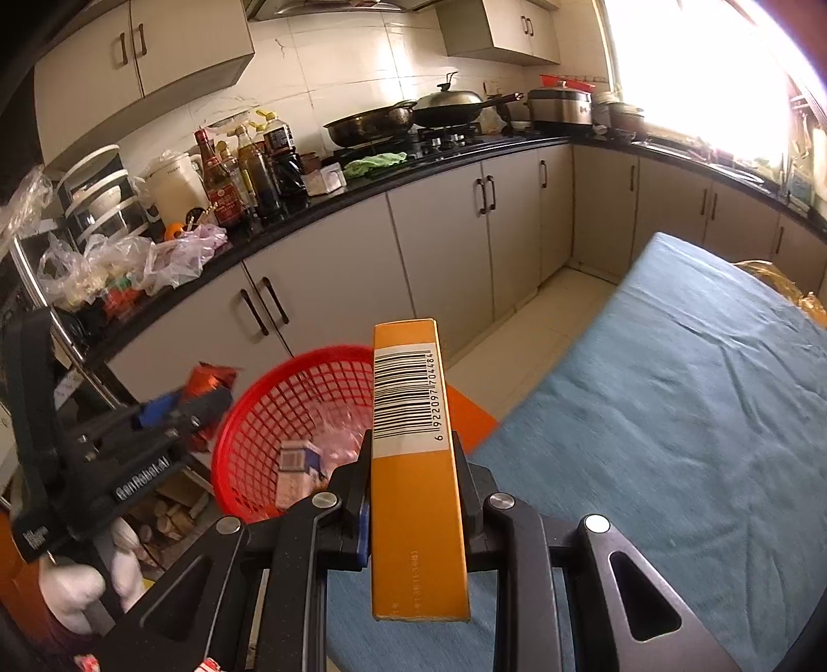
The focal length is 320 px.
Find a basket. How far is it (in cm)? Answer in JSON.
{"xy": [271, 414], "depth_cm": 31.8}
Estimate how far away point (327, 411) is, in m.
0.356
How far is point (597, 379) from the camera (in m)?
0.228
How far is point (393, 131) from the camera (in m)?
0.814
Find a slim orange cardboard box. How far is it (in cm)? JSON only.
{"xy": [417, 547], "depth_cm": 6.8}
